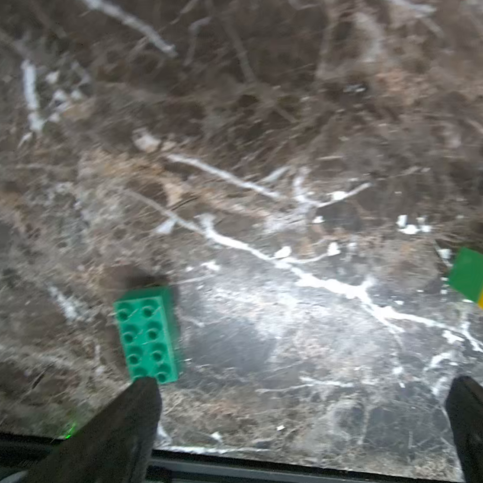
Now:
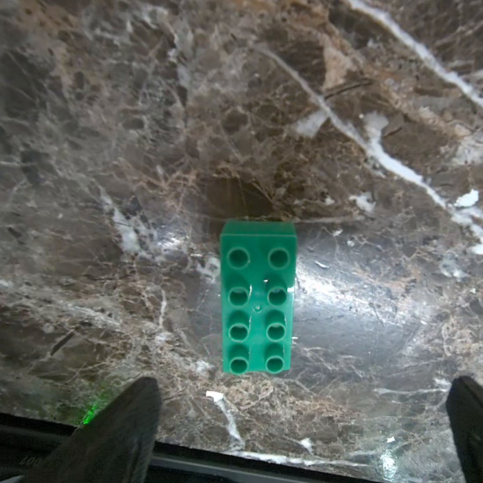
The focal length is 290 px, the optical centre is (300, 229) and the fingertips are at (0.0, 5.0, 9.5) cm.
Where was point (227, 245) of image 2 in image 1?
[117, 308]
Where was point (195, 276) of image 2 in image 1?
[113, 327]
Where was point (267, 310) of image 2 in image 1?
[151, 344]
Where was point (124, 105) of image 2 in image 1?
[55, 236]
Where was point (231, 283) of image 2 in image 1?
[124, 330]
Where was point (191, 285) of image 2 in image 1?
[112, 333]
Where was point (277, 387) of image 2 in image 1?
[185, 396]
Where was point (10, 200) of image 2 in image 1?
out of view
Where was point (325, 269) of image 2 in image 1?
[198, 311]
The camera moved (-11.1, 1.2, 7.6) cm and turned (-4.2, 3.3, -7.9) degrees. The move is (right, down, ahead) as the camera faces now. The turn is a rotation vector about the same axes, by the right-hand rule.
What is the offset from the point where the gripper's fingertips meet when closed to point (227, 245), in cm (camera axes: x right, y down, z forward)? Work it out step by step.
Same point in image 1: (117, 308)
Lens distortion: small
Without the rotation = (117, 308) rotated by (4.2, -3.3, 7.9) degrees = (88, 261)
Shift in x = 88 - 227 = -139 px
Pixels from centre = 88 - 300 = -212 px
Depth = (focal length × move right - pixels from centre × move ahead) / shift = (290 × (-11.1) - (-212) × 7.6) / (-139) = (-3219 - (-1611.2)) / (-139) = -1607.8 / (-139) = 11.6 cm
Right of the camera = (x - centre x) × depth / focal length = (227 - 300) × 11.6 / 290 = -2.9 cm
Down from the camera = (y - centre y) × depth / focal length = (245 - 229) × 11.6 / 290 = 0.6 cm
From the fingertips = (right, down, depth) - fingertips = (-2.9, 0.6, 11.6) - (0.0, 5.0, 9.5) = (-2.9, -4.4, 2.1) cm
Would the fingertips close on that exact spot? no
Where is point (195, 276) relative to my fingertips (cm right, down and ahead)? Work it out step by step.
Same point in image 1: (113, 327)
Lens distortion: small
Without the rotation = (113, 327) rotated by (4.2, -3.3, 7.9) degrees = (82, 279)
Shift in x = 82 - 195 = -113 px
Pixels from centre = 82 - 300 = -218 px
Depth = (focal length × move right - pixels from centre × move ahead) / shift = (290 × (-11.1) - (-218) × 7.6) / (-113) = (-3219 - (-1656.8)) / (-113) = -1562.2 / (-113) = 13.8 cm
Right of the camera = (x - centre x) × depth / focal length = (195 - 300) × 13.8 / 290 = -5.0 cm
Down from the camera = (y - centre y) × depth / focal length = (276 - 229) × 13.8 / 290 = 2.2 cm
From the fingertips = (right, down, depth) - fingertips = (-5.0, 2.2, 13.8) - (0.0, 5.0, 9.5) = (-5.0, -2.8, 4.3) cm
Would the fingertips close on that exact spot? no
